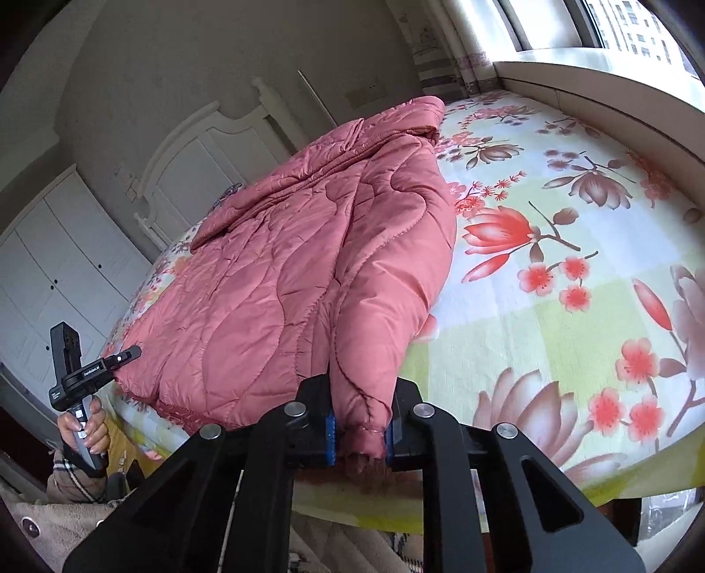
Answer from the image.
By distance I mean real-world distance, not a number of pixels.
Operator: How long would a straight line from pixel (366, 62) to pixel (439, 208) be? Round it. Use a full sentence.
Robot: A straight line from pixel (366, 62) to pixel (439, 208) would be 115 centimeters long.
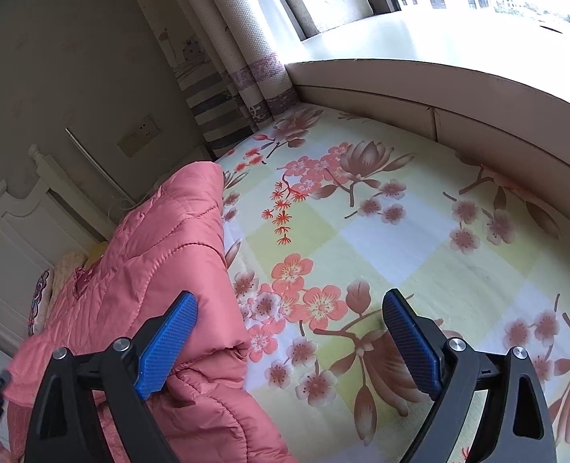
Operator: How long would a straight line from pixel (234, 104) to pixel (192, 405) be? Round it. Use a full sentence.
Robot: A straight line from pixel (234, 104) to pixel (192, 405) would be 65 centimeters long.
